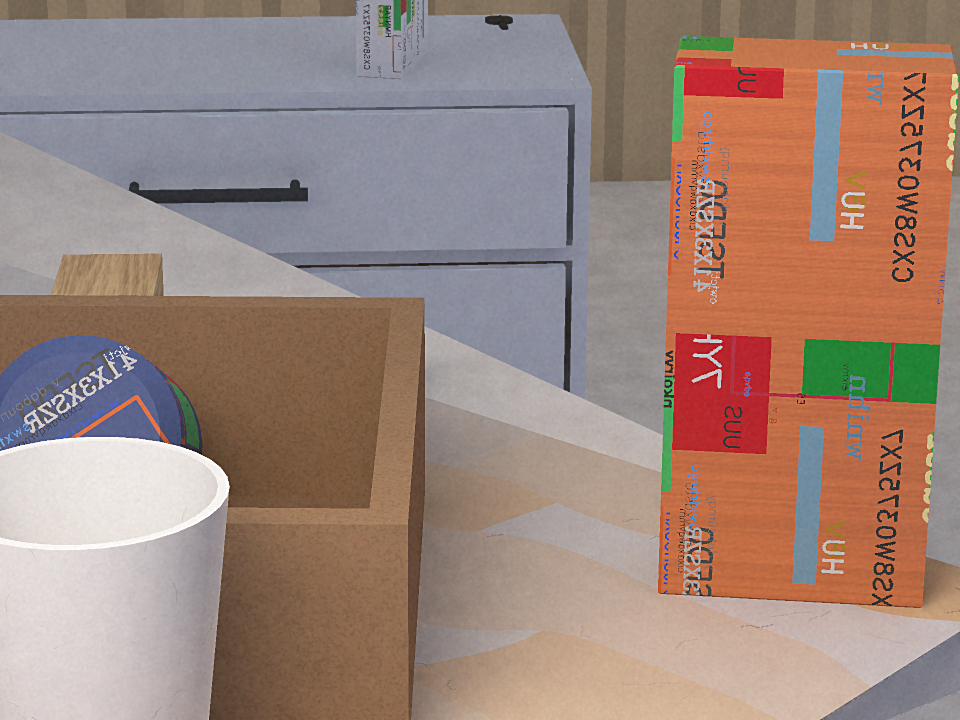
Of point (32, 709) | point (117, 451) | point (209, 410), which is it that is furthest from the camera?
point (209, 410)

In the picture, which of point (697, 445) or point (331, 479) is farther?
point (331, 479)

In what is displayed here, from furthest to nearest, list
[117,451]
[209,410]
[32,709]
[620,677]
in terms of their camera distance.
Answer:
1. [209,410]
2. [620,677]
3. [117,451]
4. [32,709]

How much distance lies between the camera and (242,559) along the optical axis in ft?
2.513

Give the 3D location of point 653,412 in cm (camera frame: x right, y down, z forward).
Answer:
(21.7, 6.6, 335.2)

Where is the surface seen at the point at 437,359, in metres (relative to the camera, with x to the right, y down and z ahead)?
(-0.018, 0.000, 1.110)

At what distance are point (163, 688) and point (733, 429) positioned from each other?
0.813 feet

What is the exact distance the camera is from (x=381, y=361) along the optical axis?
94.6 cm

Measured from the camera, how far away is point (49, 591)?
675mm

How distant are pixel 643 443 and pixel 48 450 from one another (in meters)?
0.341

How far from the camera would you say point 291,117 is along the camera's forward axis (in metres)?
2.142

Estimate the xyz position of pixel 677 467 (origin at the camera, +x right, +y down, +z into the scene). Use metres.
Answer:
(0.065, 0.035, 0.878)

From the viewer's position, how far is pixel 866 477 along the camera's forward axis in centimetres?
87.1

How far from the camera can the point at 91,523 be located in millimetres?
743

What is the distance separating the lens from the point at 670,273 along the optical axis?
33.67 inches

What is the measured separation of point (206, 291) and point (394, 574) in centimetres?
44.4

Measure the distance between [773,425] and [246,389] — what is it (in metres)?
0.196

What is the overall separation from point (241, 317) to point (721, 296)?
18.2 centimetres

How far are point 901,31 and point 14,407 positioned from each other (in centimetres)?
356.2

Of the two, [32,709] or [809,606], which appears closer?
[32,709]

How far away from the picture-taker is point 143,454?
736 millimetres

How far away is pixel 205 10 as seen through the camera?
417.0 cm
